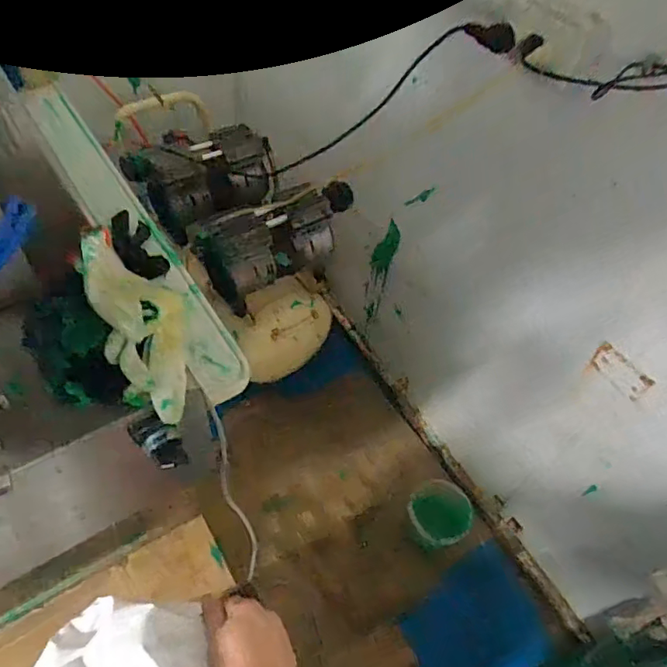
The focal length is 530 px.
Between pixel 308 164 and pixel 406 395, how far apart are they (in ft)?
2.018

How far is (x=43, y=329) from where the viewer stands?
361mm

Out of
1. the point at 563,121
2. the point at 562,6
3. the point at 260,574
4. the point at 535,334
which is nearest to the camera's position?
the point at 562,6

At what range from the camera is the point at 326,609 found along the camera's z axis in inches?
43.92

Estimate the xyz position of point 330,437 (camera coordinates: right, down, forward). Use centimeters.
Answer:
(-0.7, 25.7, 132.2)

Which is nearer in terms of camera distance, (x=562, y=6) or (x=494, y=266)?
(x=562, y=6)

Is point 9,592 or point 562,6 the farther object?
point 9,592

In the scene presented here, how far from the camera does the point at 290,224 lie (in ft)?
3.540

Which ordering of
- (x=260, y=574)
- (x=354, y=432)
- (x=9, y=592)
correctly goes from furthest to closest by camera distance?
(x=354, y=432) > (x=260, y=574) > (x=9, y=592)

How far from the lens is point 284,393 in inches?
51.81

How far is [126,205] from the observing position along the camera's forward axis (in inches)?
28.55

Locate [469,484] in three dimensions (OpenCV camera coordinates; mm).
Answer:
(323, 358, 1267)

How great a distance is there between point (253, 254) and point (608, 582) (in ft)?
2.987

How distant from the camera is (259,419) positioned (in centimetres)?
129.2

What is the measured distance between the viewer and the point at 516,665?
1.131 metres

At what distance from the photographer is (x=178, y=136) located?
48.90 inches

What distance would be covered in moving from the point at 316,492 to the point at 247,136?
839 millimetres

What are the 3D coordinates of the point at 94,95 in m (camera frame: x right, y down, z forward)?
(-0.596, -0.594, 1.330)

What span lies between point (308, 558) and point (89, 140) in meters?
0.908

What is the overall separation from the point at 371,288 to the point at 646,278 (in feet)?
2.279

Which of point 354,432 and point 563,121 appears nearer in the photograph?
point 563,121

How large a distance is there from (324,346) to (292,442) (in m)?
0.252

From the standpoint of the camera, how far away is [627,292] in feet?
2.465
